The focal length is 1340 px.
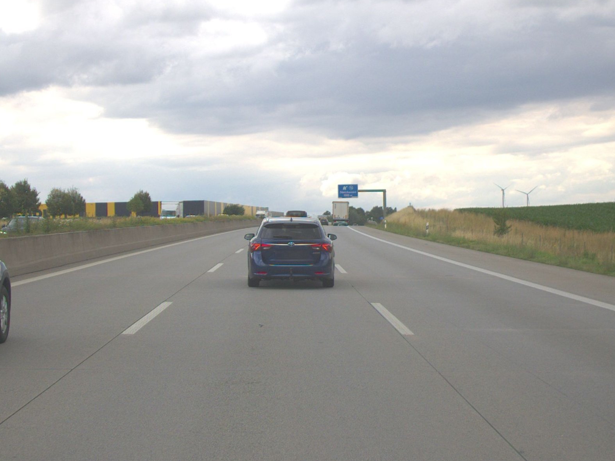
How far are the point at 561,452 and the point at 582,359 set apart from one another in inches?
226

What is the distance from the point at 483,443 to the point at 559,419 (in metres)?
1.35

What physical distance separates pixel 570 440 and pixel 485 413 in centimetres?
126

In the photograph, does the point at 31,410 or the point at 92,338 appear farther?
the point at 92,338

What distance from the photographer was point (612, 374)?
42.4ft

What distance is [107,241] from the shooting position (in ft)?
148

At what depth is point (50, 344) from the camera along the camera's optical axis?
15.2 meters

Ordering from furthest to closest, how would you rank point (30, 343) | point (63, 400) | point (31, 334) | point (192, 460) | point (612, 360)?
1. point (31, 334)
2. point (30, 343)
3. point (612, 360)
4. point (63, 400)
5. point (192, 460)

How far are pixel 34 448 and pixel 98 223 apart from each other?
3729 centimetres

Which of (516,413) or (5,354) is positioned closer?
(516,413)

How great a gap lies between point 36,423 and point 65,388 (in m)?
1.92

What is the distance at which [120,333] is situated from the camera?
16.7 meters

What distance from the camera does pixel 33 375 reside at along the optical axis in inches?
488

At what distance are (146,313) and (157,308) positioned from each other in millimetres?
896

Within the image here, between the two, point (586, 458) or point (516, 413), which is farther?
point (516, 413)

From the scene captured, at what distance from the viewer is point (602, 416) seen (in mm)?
10439

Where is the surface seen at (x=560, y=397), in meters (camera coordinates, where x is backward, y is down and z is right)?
(-11.32, 1.40, 2.13)

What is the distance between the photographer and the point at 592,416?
10.2 meters

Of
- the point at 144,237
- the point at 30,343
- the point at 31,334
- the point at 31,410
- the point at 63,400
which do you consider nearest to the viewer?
the point at 31,410

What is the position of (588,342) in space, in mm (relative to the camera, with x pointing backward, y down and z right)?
(-16052, 1333, 3351)

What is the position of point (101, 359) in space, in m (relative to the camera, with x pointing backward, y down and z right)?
(-13.89, 1.33, -2.14)

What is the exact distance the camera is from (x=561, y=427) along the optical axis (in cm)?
967

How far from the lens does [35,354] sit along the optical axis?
14197 millimetres
